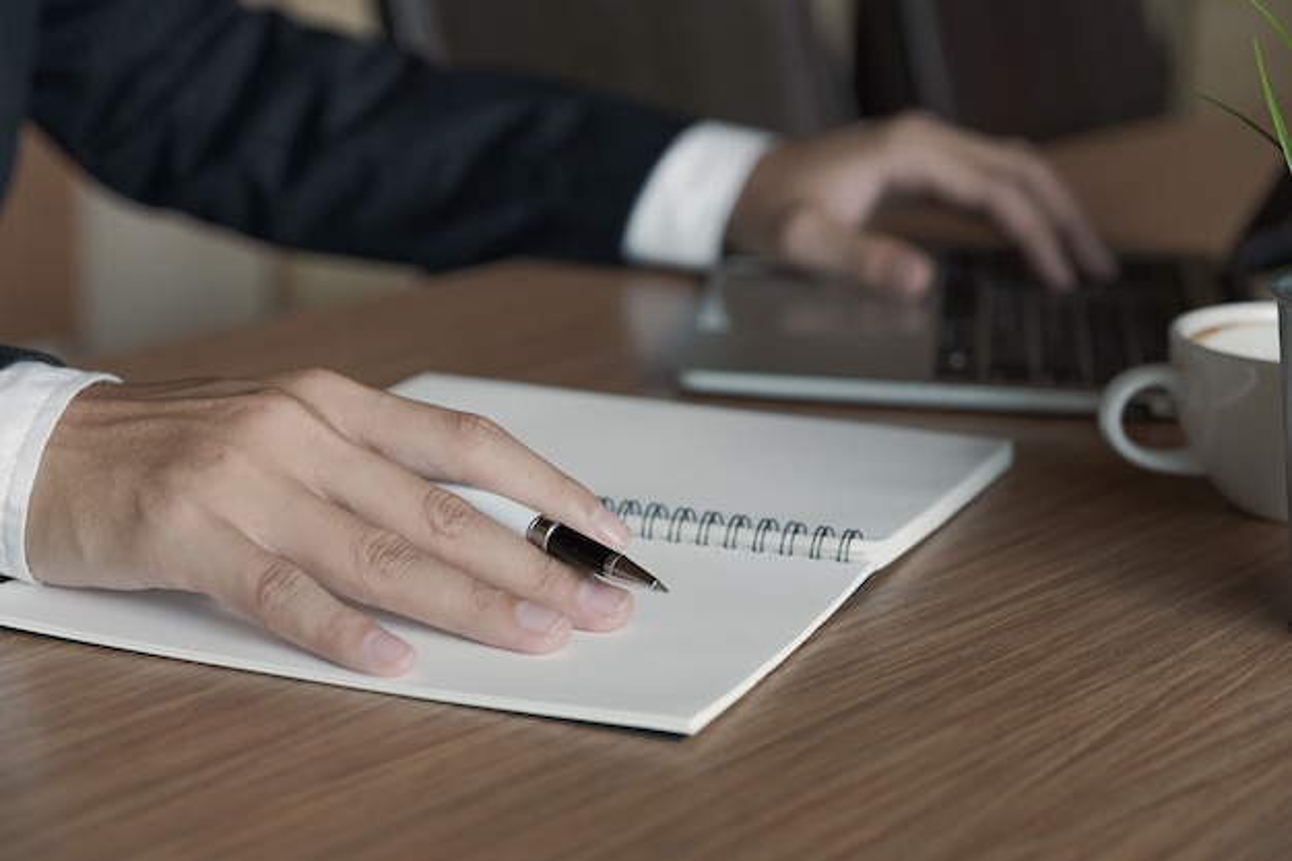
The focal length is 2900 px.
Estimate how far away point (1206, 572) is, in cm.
88.3
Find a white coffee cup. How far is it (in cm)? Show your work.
Location: (1216, 405)
Endpoints: (1196, 310), (1241, 508)
Apparent size = √((1241 - 1196)² + (508 - 310)²) = 203 px
True size ≈ 6.4 cm
Distance = focal length × true size / apparent size = 2900 × 6.4 / 203 = 91.4 cm
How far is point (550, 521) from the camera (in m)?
0.837
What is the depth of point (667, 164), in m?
1.289
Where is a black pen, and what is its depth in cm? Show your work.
Location: (560, 539)
Endpoints: (440, 486), (665, 591)
Apparent size = √((665 - 440)² + (591 - 486)²) = 248 px
True size ≈ 7.1 cm
Distance = focal length × true size / apparent size = 2900 × 7.1 / 248 = 83.0 cm
